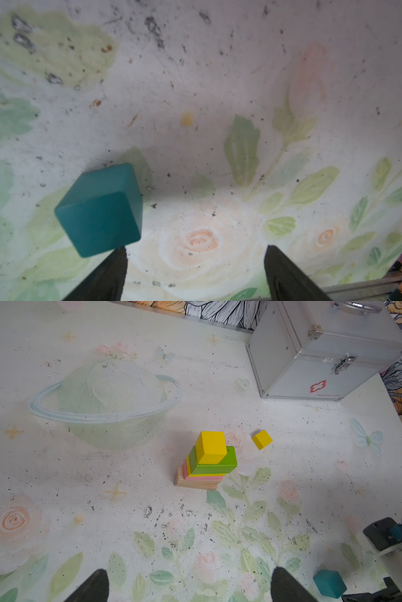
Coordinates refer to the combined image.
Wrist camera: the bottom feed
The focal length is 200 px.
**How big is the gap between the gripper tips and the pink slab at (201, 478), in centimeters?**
21.9 centimeters

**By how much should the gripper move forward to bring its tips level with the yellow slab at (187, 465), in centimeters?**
20.4 centimeters

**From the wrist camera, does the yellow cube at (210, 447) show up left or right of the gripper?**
right

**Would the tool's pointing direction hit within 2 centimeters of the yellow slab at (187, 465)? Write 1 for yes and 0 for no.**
0

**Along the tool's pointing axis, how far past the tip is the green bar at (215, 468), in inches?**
7.2 inches

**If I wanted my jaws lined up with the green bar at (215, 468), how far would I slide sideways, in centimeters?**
3.7 centimeters right

